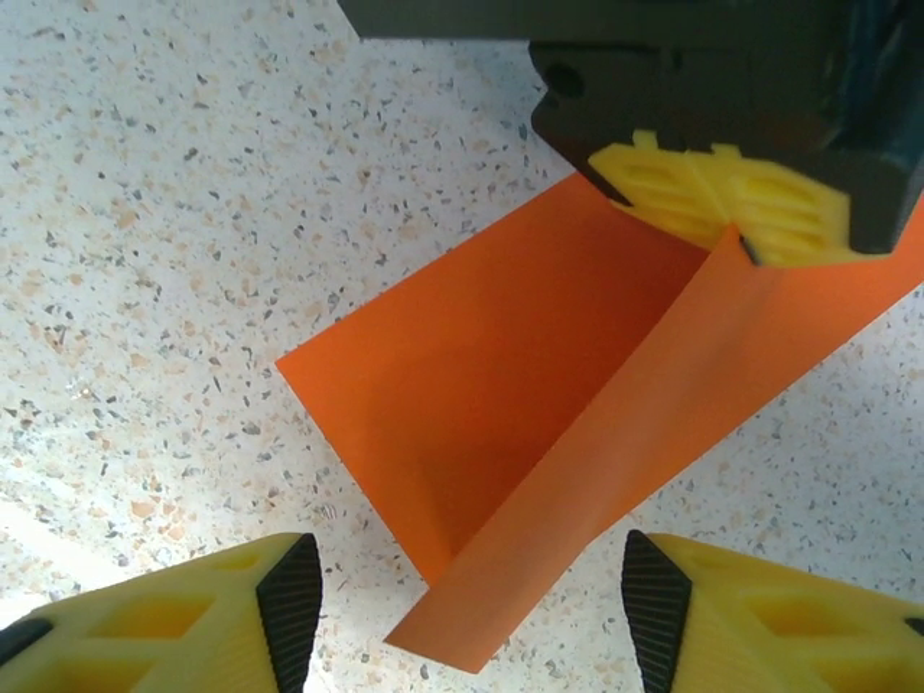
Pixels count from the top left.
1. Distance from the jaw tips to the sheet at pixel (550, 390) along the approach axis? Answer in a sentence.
Projected onto the approach axis, the distance from the fingertips to the sheet at pixel (550, 390) comes to 7.8 cm.
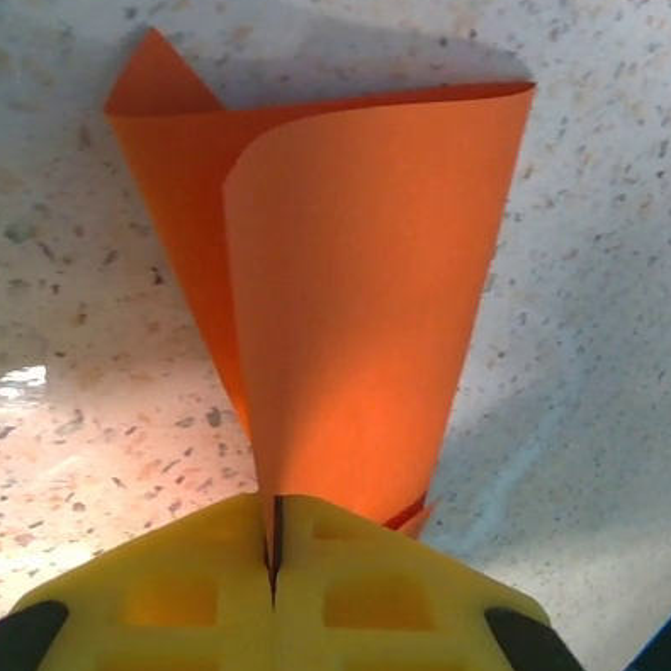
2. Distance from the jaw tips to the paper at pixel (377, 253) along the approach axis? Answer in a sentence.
Projected onto the approach axis, the distance from the fingertips to the paper at pixel (377, 253) comes to 3.2 cm.
